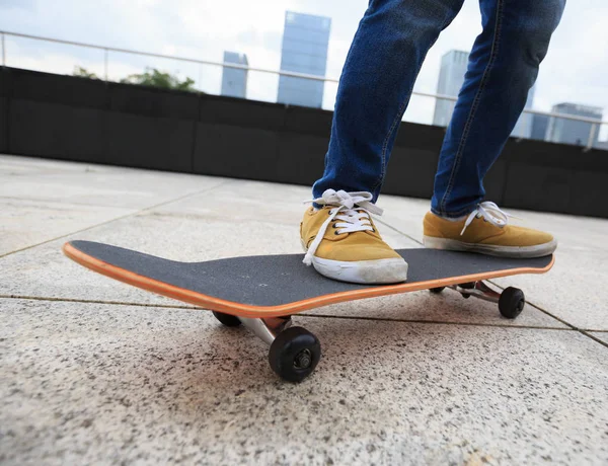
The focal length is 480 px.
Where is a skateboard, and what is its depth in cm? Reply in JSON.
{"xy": [298, 290], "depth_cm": 65.3}
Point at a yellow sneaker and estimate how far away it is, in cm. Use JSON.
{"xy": [486, 234], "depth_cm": 97.9}
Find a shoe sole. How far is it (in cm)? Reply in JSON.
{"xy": [490, 248], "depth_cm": 98.5}
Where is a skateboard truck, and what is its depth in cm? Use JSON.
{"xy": [282, 343], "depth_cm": 56.7}
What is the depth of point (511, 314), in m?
0.872
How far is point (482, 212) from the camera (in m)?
0.977
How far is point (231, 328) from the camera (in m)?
0.718
